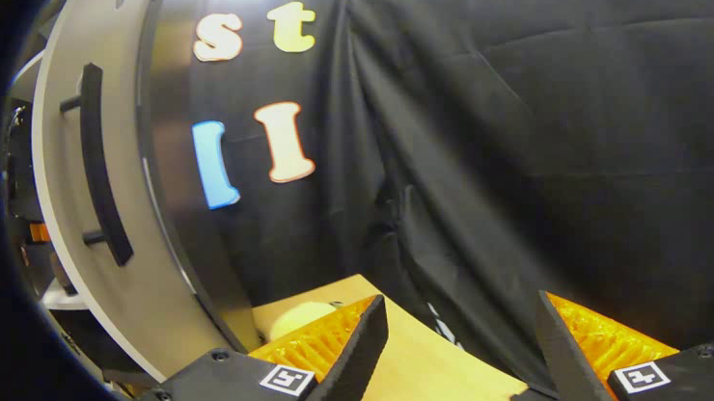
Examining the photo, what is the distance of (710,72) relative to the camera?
20.3 cm

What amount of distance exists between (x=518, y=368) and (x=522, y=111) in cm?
89.0

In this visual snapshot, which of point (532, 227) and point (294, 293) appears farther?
point (294, 293)

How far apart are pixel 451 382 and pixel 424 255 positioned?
1.952 ft

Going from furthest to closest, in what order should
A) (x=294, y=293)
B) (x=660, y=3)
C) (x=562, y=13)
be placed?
1. (x=294, y=293)
2. (x=562, y=13)
3. (x=660, y=3)

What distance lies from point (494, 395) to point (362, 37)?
52.52 inches

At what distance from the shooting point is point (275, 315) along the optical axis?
81.4 cm

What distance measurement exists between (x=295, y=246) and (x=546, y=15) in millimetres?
1073

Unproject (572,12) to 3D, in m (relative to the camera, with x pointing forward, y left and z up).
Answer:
(0.403, -0.410, 0.451)

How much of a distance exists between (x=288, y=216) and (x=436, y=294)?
0.589 meters

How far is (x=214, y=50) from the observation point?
0.869 m

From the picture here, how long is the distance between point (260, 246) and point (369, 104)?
70.0 cm

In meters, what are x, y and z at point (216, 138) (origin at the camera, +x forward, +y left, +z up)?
(0.885, 0.458, 0.199)

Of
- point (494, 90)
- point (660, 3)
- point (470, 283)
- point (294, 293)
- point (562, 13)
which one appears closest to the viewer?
point (660, 3)

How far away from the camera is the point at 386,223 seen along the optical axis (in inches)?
44.85

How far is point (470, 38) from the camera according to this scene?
0.661 meters

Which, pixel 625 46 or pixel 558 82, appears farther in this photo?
pixel 558 82

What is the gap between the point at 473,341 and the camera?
0.920m

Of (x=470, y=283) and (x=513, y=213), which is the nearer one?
(x=513, y=213)

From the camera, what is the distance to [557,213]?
0.588 metres

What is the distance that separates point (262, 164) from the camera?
1.012 m

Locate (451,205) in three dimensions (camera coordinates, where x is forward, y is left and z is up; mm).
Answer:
(874, -275, -20)

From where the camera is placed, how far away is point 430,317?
1097 millimetres
